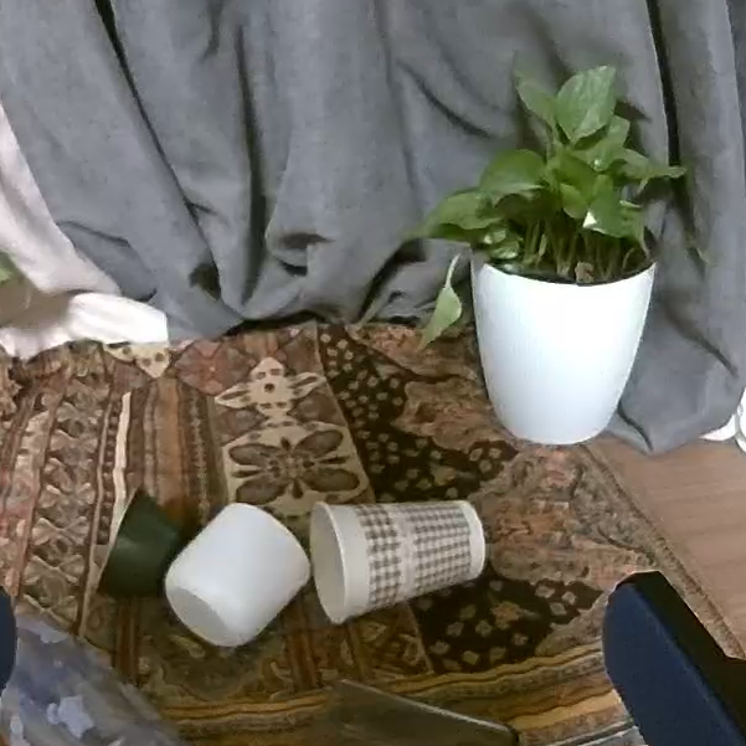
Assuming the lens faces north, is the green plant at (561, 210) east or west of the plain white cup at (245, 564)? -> east
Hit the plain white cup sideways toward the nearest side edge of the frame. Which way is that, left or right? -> left
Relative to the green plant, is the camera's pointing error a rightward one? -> no
